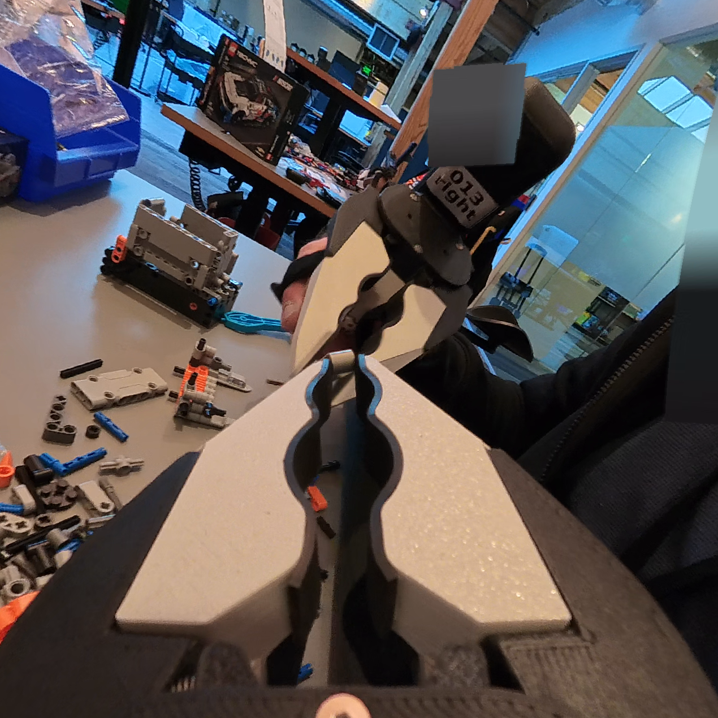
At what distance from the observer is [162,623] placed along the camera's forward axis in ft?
0.192

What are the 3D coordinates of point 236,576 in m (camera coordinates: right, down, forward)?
(-0.019, 0.033, 0.065)

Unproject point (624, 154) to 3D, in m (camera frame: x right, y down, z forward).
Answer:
(2.087, -1.586, 3.904)

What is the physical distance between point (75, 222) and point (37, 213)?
0.032 m

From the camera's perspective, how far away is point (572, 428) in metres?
0.342

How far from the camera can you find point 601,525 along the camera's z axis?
0.290 meters

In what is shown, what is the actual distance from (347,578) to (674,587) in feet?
0.567

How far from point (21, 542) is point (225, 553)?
175 millimetres

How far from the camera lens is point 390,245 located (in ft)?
0.861

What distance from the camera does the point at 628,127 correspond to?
3.912 meters

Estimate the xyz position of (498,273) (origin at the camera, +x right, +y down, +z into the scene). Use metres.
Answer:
(1.267, -0.754, 4.378)

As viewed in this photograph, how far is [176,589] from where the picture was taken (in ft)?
0.207

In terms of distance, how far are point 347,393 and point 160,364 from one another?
0.205 m

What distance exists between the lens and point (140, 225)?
0.388 m

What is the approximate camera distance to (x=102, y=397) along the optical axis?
27.4cm

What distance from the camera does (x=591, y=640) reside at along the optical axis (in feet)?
0.190
